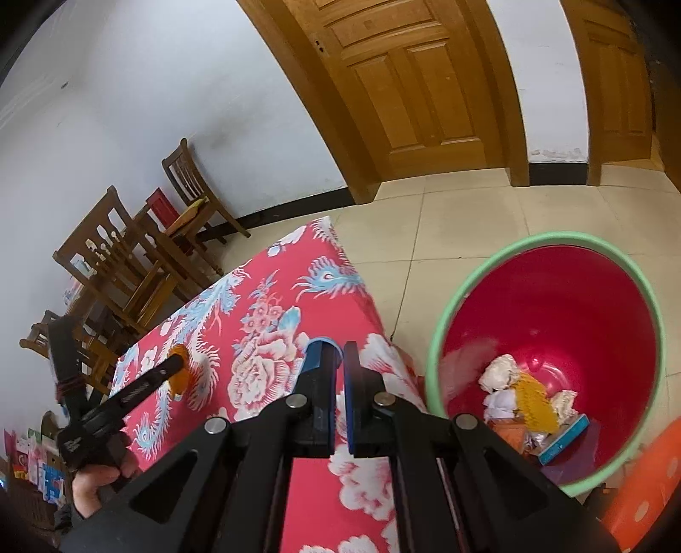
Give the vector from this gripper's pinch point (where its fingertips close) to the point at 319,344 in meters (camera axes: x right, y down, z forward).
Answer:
(-0.010, -0.008, -0.010)

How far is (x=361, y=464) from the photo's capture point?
0.493 ft

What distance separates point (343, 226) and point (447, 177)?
0.659 m

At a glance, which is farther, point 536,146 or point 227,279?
point 536,146

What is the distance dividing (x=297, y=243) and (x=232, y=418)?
0.258 meters

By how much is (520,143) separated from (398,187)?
0.759m

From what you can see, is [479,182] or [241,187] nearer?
[479,182]

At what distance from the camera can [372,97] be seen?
3.691 ft

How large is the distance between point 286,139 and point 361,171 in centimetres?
46.0

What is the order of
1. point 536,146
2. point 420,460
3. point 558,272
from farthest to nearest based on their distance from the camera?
point 536,146, point 558,272, point 420,460

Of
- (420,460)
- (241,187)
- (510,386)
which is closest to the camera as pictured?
(420,460)

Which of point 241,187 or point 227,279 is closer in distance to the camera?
point 227,279

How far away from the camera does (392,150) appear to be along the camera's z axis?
4.422 feet

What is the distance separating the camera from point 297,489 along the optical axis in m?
0.151

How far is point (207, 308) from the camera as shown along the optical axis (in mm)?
382

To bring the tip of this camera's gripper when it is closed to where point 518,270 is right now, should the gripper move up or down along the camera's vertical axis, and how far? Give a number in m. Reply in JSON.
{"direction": "up", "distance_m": 0.049}

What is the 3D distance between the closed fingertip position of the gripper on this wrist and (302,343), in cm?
12.9

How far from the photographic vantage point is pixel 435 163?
130.3 centimetres

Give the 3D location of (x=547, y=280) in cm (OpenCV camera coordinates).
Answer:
(24.1, -0.1, 23.0)

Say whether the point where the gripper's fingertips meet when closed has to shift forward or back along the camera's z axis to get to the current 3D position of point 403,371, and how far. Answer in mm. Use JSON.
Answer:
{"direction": "forward", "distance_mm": 64}

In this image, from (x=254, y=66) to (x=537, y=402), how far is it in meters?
1.607

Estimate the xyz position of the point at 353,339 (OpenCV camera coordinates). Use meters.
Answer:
(0.013, 0.050, 0.227)

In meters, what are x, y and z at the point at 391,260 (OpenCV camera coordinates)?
(0.225, -0.090, 1.086)

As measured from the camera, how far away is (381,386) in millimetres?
88

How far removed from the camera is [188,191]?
5.505ft

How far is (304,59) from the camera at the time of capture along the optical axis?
3.037 feet

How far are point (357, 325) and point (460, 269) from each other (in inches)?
31.27
